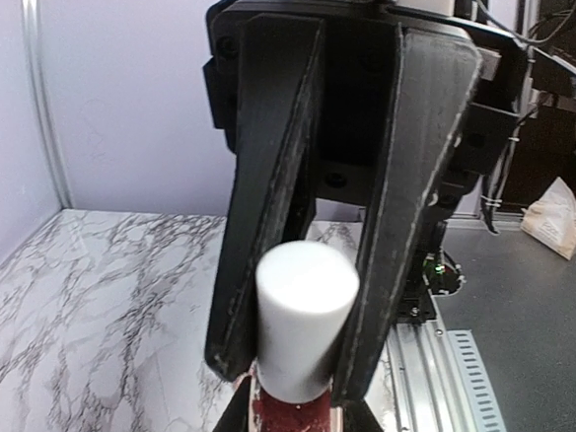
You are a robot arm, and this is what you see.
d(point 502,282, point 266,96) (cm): 57.7
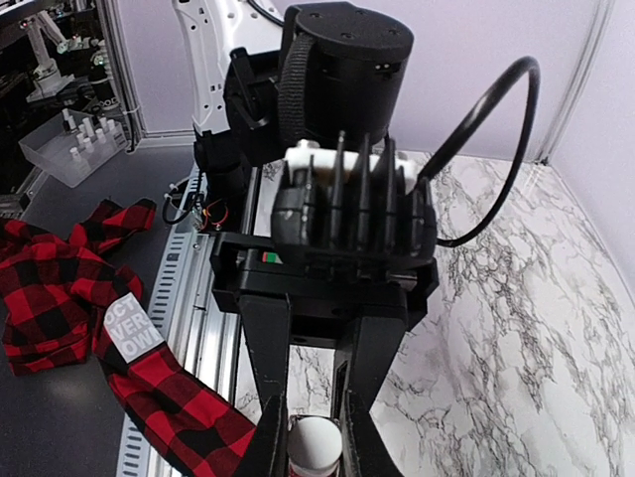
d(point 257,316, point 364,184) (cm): 7.7
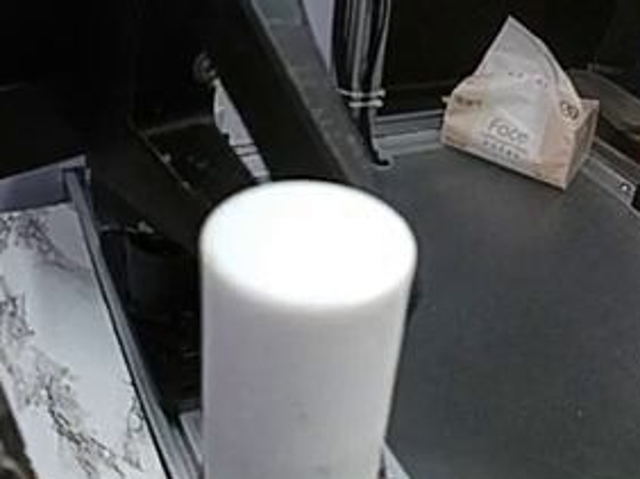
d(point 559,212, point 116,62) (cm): 63.2
